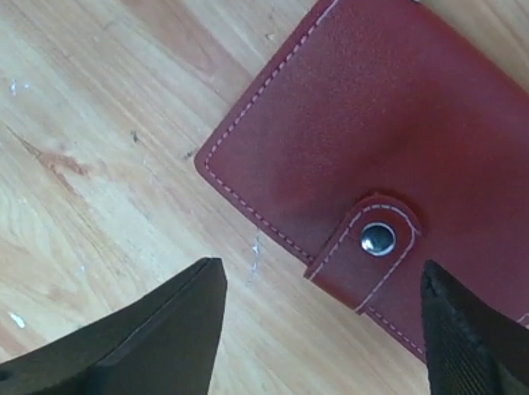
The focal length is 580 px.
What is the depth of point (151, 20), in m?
0.17
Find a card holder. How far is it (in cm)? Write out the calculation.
Pixel: (385, 153)
Edge pixels: (328, 292), (512, 81)
Size in pixels = sqrt((512 - 328)^2 + (292 - 81)^2) = 280 px
Real size: about 7.8 cm
Distance from the camera = focal length * real size / size in pixels = 580 * 7.8 / 280 = 16.2 cm
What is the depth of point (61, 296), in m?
0.21
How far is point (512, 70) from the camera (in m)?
0.16
